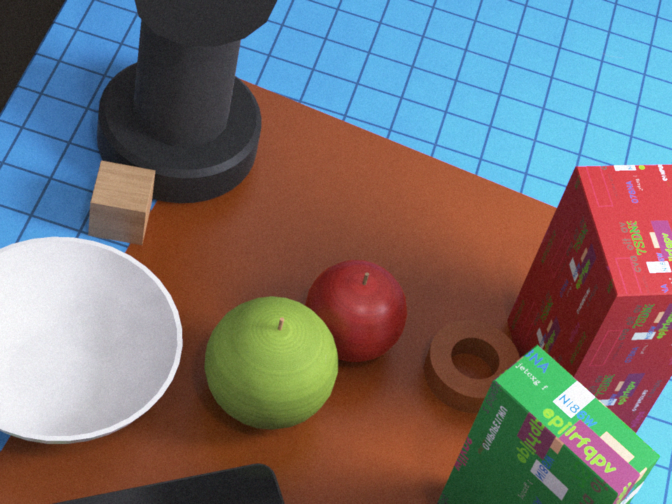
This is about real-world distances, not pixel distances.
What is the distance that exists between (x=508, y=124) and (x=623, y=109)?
96mm

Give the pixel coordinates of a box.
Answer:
[605,287]

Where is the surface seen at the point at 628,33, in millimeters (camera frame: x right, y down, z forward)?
(233, -174, 1256)

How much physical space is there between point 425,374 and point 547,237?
12.1 cm

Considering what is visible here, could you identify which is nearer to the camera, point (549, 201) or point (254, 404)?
point (254, 404)

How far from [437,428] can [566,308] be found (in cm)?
11.8

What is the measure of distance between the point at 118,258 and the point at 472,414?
24.7 cm

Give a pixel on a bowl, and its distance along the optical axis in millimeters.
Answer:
[80,339], 995 millimeters

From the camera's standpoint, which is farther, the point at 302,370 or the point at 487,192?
the point at 487,192

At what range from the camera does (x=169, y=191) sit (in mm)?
1063

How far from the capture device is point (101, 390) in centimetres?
97.6

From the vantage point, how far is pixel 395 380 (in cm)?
102.1

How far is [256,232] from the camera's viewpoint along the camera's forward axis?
3.524 ft

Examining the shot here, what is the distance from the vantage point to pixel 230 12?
0.946m

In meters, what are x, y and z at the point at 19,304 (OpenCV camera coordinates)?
(-0.199, 0.033, 0.992)

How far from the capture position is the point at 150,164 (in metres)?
1.050

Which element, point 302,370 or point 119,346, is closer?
point 302,370

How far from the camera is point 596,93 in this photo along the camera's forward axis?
47.60 inches

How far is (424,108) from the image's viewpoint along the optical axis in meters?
1.170
